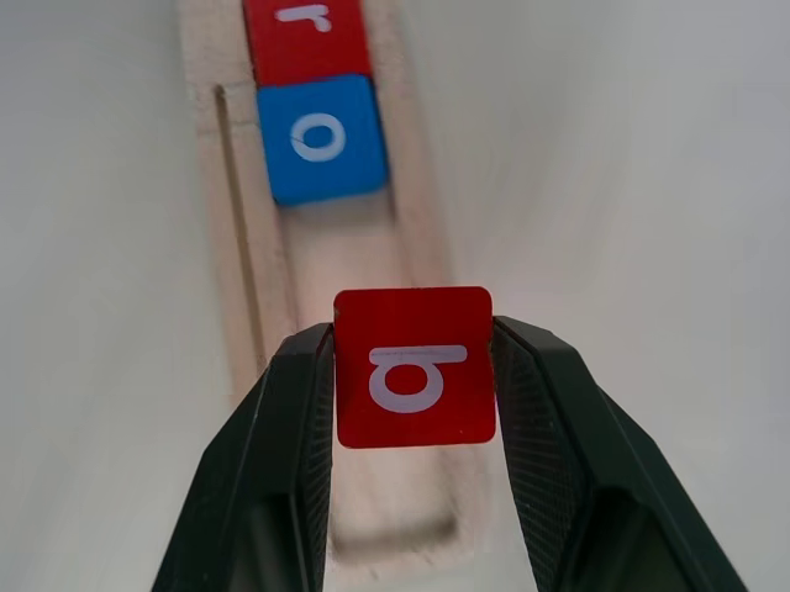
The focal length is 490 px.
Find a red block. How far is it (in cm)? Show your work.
Position in the image: (303, 42)
Edge pixels: (249, 44), (365, 31)
Size in the image = √((365 − 249)² + (44 − 31)²) = 117 px
Physical size ≈ 3.4 cm
Distance from the camera = focal length × physical size / size in the image = 490 × 3.4 / 117 = 14.2 cm
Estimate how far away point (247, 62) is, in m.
0.146
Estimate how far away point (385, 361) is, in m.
0.099
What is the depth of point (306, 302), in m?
0.142
